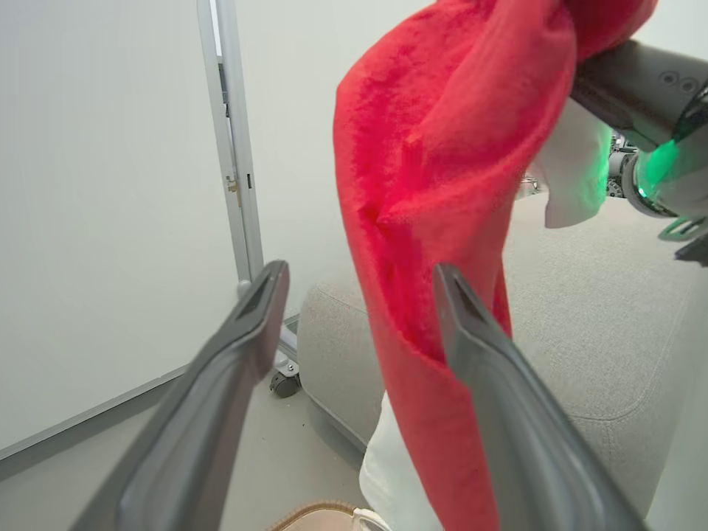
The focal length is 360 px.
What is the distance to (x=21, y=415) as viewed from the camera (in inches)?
25.22

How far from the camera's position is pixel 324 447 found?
72.5 centimetres

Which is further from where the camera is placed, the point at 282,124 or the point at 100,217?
the point at 282,124

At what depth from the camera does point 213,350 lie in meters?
0.076

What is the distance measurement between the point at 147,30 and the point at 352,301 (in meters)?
0.623

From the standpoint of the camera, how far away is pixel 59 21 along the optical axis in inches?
21.22

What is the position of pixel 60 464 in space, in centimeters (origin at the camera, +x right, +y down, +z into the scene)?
(-58.1, 39.6, 68.9)

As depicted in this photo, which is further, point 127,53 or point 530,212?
point 530,212

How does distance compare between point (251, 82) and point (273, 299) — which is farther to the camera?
point (251, 82)

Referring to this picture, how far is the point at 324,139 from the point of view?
3.166ft

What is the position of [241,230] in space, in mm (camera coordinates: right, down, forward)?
(-274, -86, 874)

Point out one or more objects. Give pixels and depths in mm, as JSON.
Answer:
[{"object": "garment", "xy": [438, 147], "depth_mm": 115}]

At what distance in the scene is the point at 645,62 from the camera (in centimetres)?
11.7

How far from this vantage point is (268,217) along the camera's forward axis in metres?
0.914

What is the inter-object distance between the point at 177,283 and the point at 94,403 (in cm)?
29.2

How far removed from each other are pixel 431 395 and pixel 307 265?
93.3 cm

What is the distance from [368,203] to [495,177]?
0.139ft

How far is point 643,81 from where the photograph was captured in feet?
0.388
